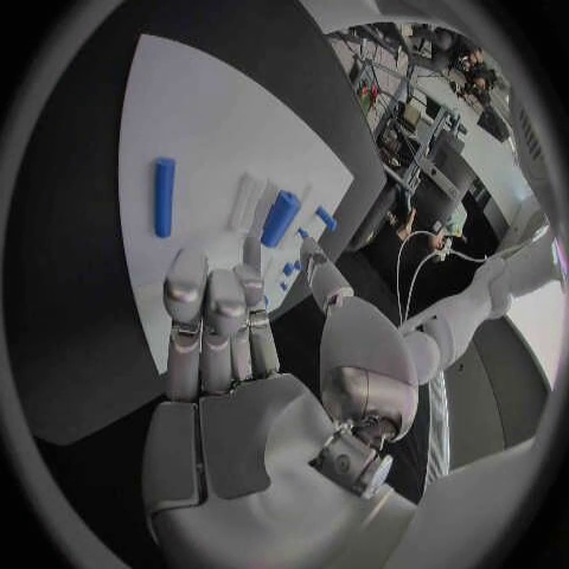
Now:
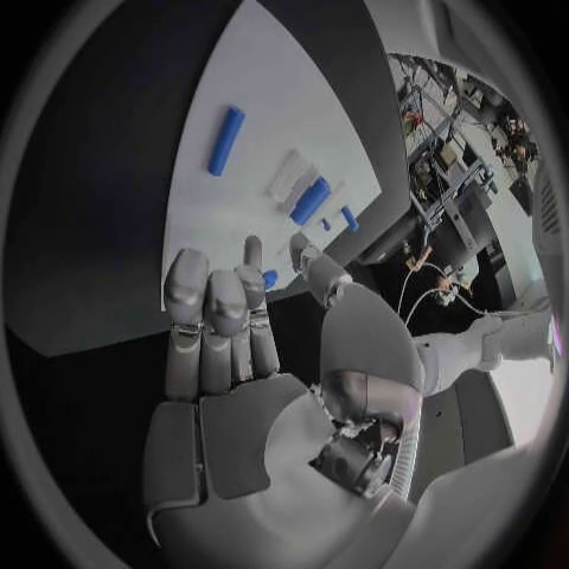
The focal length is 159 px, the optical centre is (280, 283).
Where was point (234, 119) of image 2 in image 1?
[164, 172]
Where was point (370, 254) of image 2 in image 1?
[358, 240]
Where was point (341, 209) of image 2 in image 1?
[316, 211]
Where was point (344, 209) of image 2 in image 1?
[318, 210]
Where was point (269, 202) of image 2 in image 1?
[234, 236]
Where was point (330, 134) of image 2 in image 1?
[280, 141]
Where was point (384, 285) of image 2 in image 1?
[378, 262]
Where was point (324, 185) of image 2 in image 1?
[288, 198]
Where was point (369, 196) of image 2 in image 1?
[341, 188]
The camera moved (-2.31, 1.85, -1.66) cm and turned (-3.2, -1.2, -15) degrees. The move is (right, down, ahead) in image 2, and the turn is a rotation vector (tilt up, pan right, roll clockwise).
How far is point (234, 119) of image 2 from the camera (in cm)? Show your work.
Same point in image 1: (164, 172)
Lens distortion: too large to triangulate
Estimated depth ≈ 9.2 cm
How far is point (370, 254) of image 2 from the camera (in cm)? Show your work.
Same point in image 1: (358, 240)
Lens distortion: too large to triangulate
Estimated depth ≈ 139.2 cm
